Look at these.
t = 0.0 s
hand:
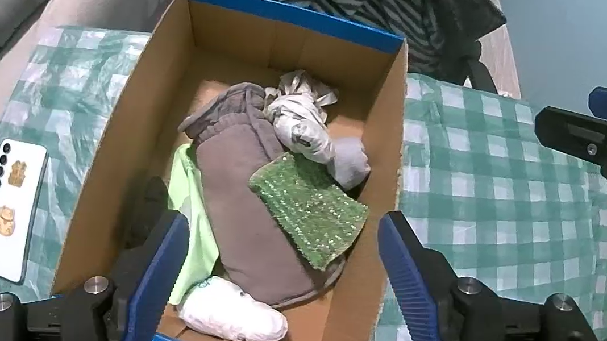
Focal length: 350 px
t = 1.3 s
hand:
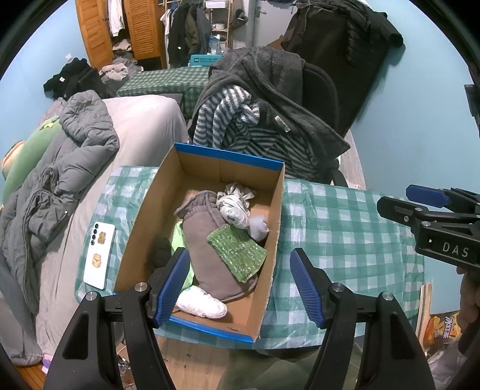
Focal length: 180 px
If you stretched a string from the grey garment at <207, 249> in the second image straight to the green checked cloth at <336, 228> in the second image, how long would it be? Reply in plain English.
The grey garment at <207, 249> in the second image and the green checked cloth at <336, 228> in the second image are 300 millimeters apart.
